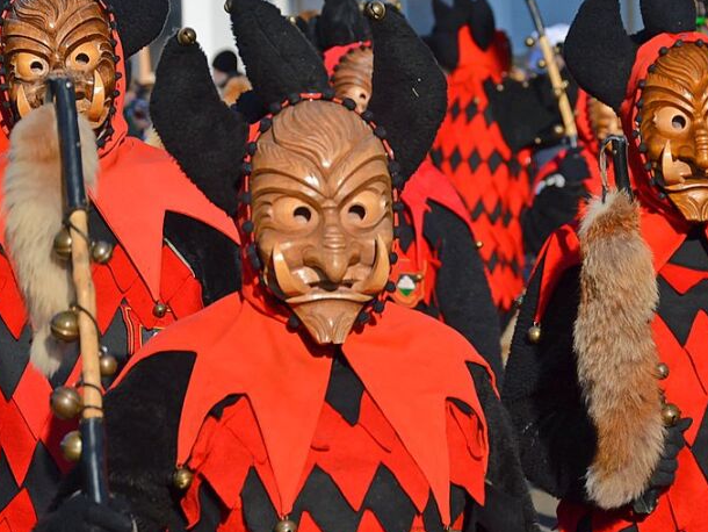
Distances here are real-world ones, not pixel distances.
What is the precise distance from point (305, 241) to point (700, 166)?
1.27 metres

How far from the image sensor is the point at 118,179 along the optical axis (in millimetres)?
4657

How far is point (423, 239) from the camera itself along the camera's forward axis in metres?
6.63

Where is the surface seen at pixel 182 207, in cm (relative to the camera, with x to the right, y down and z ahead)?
(-36, -12, 464)

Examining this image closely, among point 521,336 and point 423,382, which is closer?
point 423,382

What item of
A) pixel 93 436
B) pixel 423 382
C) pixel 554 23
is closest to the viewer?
pixel 93 436

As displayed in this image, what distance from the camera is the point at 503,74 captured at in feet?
34.1

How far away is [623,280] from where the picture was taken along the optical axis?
4214 millimetres

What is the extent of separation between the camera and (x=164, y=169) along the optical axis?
472 centimetres

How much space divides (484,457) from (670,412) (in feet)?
2.50

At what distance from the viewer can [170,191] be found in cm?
465

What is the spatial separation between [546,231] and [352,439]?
5.92m

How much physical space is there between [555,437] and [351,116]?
45.0 inches

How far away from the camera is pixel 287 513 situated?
3493 millimetres

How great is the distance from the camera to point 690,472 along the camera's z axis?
4442 mm

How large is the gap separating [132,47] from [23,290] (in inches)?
67.0

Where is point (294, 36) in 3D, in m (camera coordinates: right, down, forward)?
(-0.10, -0.39, 3.80)

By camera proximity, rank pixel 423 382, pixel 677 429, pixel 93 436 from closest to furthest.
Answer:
pixel 93 436, pixel 423 382, pixel 677 429

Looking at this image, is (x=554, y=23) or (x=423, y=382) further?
(x=554, y=23)

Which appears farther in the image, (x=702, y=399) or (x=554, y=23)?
(x=554, y=23)

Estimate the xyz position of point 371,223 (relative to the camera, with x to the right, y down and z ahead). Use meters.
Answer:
(0.03, -0.07, 3.57)

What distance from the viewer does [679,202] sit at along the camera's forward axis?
4.54 meters

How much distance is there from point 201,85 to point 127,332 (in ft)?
2.72
